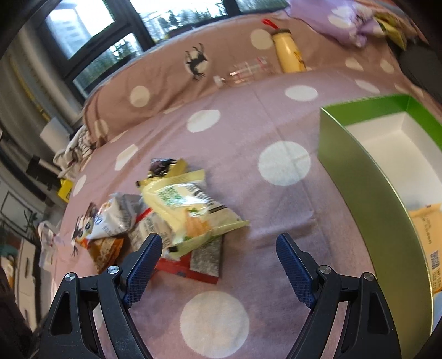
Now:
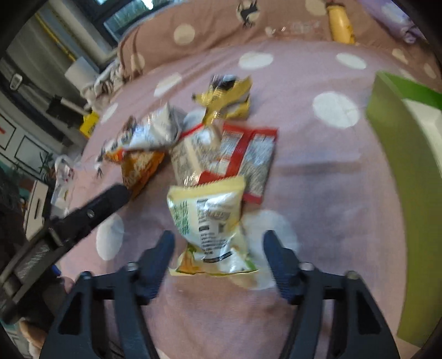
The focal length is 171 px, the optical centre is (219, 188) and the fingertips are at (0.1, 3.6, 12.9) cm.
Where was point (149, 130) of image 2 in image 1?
[106, 220]
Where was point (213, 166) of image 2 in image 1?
[167, 254]
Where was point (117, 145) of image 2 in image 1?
[82, 232]
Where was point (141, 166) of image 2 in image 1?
[106, 251]
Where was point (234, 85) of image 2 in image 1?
[170, 168]
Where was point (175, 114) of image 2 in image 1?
[127, 202]
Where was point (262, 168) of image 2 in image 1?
[214, 249]
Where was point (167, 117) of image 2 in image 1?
[118, 208]
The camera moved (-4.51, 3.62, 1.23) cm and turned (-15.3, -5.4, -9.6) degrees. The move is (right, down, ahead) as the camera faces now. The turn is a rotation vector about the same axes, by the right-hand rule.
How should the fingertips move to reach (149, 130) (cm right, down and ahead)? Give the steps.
Same point in image 1: (106, 220)
Lens distortion: too large to triangulate
Depth by eye ≈ 18.4 cm
Right of the camera ≈ -8.4 cm
Down from the camera ≈ -7.0 cm
Offset = (right, down, depth) − fingertips = (-8.4, -7.0, 18.4) − (0.1, 3.6, 12.9) = (-8.5, -10.6, 5.5) cm
If I closed now, would that point be between the fingertips? no
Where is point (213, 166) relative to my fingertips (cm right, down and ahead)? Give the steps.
Same point in image 1: (167, 254)
Lens distortion: too large to triangulate
Depth by eye ≈ 16.6 cm
Right of the camera = (x − centre x) × depth / focal length = (213 − 219) × 16.6 / 171 = -0.6 cm
Down from the camera = (y − centre y) × depth / focal length = (166 − 188) × 16.6 / 171 = -2.1 cm
Offset = (right, down, depth) − fingertips = (-0.6, -2.1, 16.6) − (0.1, 3.6, 12.9) = (-0.7, -5.7, 3.7) cm
If I closed now, would that point be between the fingertips? no
